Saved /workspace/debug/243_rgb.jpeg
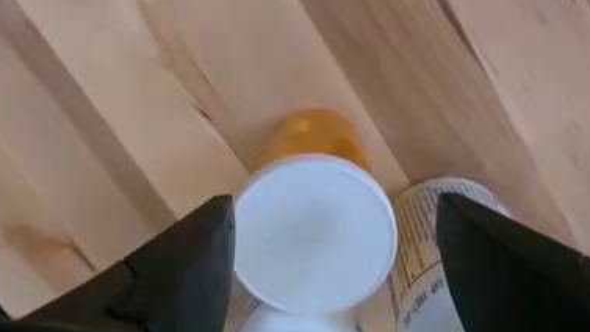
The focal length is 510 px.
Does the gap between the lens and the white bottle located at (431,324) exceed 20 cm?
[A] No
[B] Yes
A

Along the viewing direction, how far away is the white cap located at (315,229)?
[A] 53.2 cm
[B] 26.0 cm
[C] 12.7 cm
C

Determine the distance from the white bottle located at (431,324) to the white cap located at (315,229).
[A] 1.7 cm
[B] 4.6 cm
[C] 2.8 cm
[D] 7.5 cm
B

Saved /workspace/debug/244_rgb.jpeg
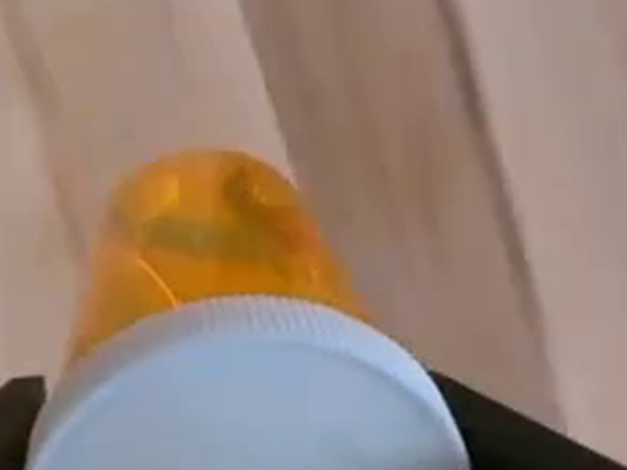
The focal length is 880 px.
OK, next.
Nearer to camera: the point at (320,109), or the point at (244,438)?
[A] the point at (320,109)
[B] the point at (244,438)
B

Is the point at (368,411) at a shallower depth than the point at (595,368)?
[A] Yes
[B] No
A

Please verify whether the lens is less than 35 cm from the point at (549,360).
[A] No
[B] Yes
B

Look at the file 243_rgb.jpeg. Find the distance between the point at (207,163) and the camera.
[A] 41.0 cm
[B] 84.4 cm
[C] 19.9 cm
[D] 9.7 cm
C

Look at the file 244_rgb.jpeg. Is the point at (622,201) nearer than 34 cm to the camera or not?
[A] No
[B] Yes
B

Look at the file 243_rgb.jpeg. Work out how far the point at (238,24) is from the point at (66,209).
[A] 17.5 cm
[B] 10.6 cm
B

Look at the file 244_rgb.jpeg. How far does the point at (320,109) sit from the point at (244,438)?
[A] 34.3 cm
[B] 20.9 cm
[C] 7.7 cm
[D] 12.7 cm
D

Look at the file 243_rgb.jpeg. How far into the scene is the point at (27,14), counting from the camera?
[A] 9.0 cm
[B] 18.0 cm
B

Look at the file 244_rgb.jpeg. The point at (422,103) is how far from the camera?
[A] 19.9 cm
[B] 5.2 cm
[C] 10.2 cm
A

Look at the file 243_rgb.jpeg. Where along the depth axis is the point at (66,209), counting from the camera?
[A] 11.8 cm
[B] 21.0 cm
B

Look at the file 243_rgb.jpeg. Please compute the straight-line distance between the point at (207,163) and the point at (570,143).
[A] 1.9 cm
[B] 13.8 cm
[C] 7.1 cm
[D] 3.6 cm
B

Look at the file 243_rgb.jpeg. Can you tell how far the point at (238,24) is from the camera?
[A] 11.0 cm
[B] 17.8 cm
B

